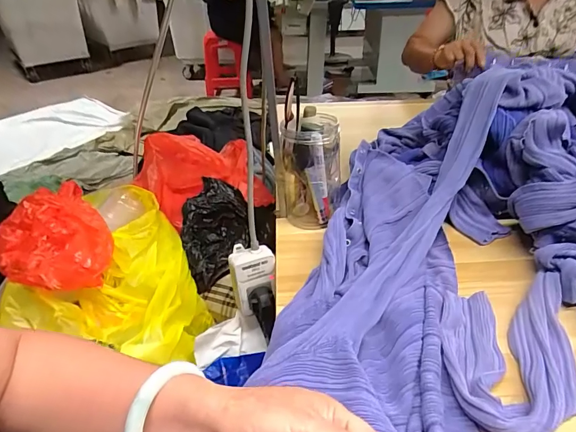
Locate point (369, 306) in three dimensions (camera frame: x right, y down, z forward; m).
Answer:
(0.087, 0.096, 0.422)

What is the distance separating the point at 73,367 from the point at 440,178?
506 mm

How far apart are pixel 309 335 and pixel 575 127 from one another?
0.560m

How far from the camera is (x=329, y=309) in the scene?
1.389 ft

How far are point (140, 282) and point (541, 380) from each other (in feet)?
1.688

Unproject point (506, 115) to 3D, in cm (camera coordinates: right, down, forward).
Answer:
(30.5, -14.1, 54.8)

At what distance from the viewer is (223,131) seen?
1.173m

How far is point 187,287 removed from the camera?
2.185 ft

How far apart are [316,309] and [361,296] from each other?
2.02 inches

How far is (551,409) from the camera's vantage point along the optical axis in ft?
1.089

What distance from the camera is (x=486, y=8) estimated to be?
3.323ft

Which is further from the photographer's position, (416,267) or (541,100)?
(541,100)

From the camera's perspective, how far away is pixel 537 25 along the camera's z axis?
3.320ft

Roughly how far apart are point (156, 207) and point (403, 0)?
233.4 centimetres

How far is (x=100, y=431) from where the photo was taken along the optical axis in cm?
26.1

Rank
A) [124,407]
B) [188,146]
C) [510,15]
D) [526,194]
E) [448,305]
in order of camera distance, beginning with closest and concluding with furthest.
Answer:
[124,407] < [448,305] < [526,194] < [188,146] < [510,15]

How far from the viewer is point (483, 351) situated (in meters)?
0.400

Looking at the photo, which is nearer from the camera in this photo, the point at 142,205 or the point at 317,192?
the point at 317,192

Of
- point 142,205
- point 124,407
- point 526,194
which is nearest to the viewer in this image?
point 124,407

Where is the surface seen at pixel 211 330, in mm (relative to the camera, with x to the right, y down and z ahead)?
(-107, 161, 561)

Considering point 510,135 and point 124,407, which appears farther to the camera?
point 510,135

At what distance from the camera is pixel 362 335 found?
401 mm

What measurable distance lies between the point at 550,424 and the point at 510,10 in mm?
1035
